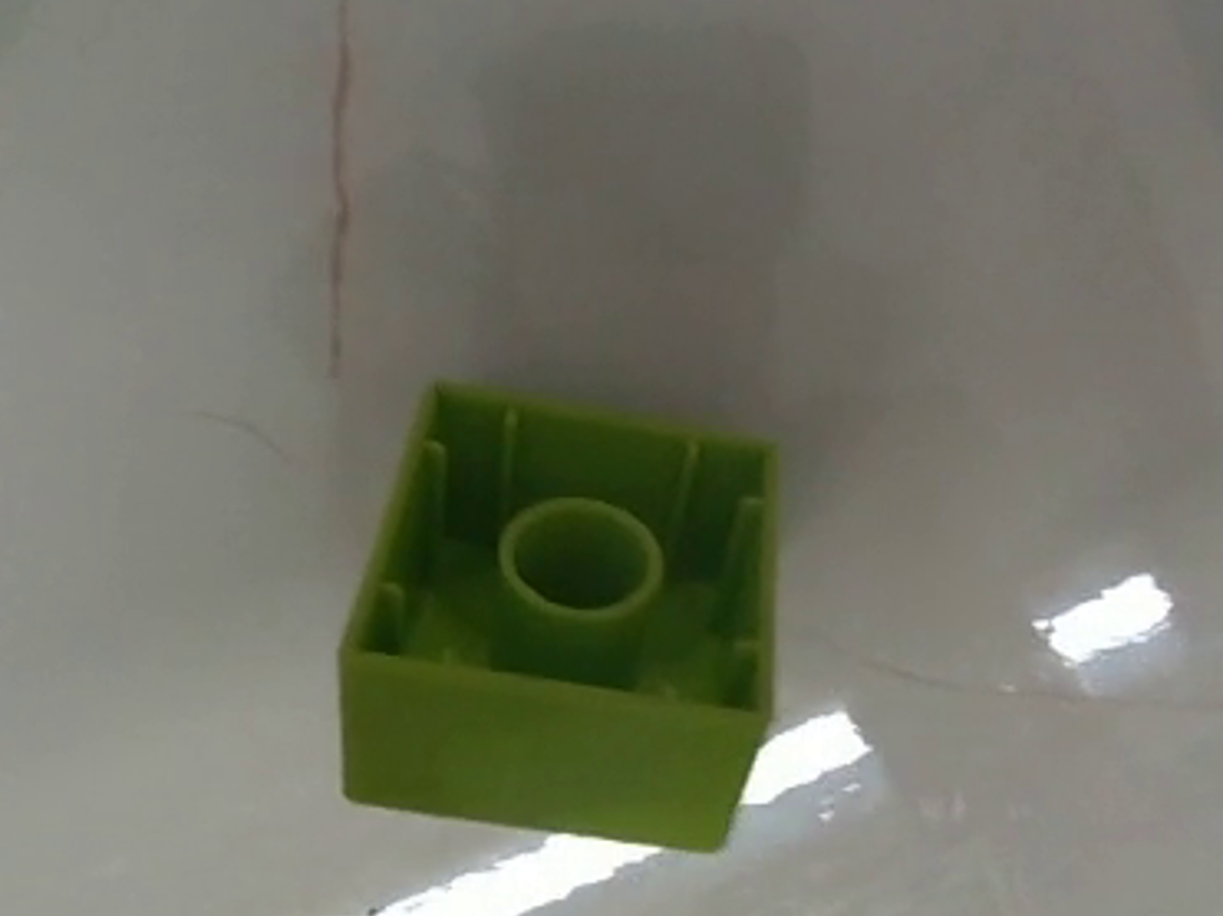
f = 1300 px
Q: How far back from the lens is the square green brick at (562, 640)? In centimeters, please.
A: approximately 9.9 cm
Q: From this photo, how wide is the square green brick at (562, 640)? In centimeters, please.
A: approximately 3.1 cm
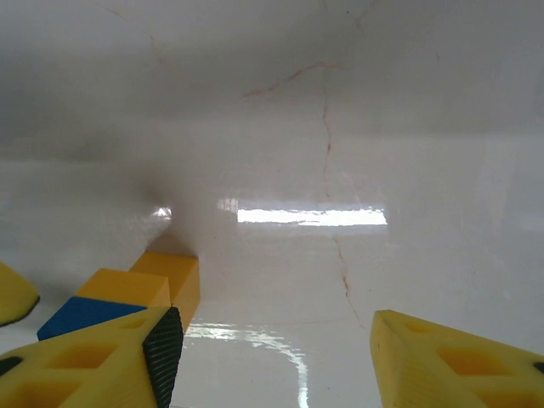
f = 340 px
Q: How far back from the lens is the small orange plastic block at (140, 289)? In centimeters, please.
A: approximately 13.3 cm
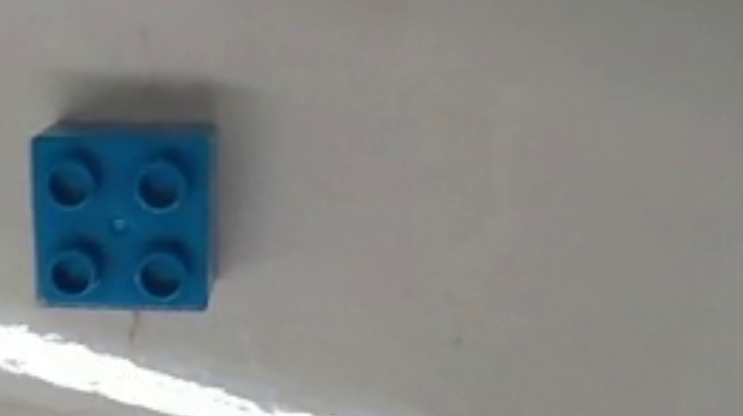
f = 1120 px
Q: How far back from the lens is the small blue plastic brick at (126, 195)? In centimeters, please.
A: approximately 19.6 cm
